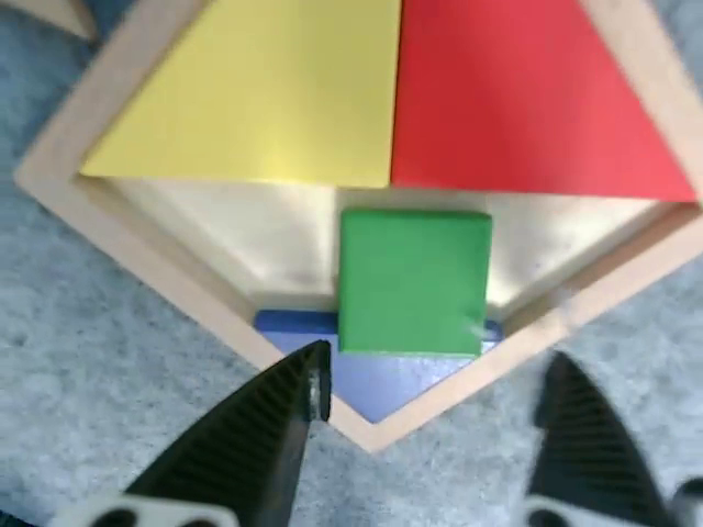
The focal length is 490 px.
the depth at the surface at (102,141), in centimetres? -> 10.7 cm
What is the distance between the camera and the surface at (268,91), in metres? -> 0.101 m
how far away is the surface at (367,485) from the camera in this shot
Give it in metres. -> 0.174 m
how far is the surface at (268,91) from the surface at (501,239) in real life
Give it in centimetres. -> 6.5 cm
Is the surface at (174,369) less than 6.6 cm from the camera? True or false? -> False
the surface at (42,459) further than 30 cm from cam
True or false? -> False
